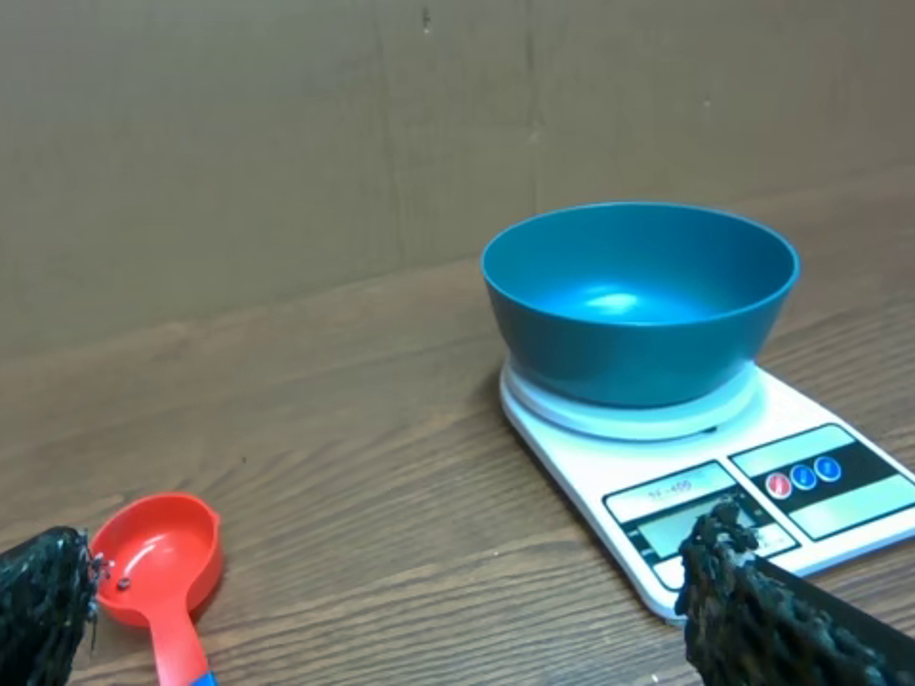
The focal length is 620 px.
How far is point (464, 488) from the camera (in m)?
0.350
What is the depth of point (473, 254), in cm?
64.3
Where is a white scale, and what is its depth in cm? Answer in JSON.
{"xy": [750, 446], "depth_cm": 31.8}
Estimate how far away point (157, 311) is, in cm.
59.5
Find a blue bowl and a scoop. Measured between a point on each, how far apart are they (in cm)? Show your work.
Blue bowl: pixel (641, 286), depth ≈ 42.0 cm
Scoop: pixel (157, 540), depth ≈ 32.2 cm
Gap across the image ≈ 32.4 cm
Depth gap = 42.0 - 32.2 = 9.8 cm
Distance = √(gap across the image² + depth gap²) = √(32.4² + 9.8²) = 33.8 cm
